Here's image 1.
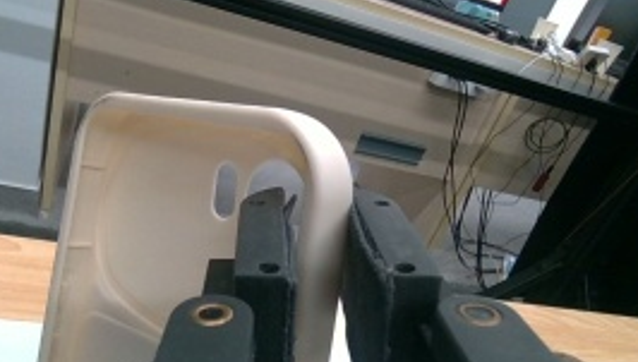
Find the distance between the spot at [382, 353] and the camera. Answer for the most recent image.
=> It's 3.1in away.
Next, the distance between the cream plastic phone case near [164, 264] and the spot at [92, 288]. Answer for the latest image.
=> roughly 0.9in
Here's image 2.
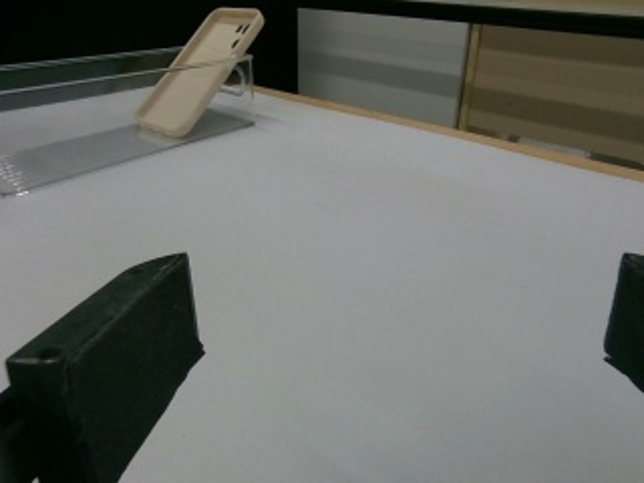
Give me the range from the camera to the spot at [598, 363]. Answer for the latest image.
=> About 7.6in from the camera.
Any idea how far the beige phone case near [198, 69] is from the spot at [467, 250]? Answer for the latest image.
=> Estimated: 12.4in.
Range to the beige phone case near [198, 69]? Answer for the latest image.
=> About 17.0in.
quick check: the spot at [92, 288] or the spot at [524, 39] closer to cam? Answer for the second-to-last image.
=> The spot at [92, 288] is closer to the camera.
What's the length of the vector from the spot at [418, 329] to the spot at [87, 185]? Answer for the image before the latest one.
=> approx 4.3in
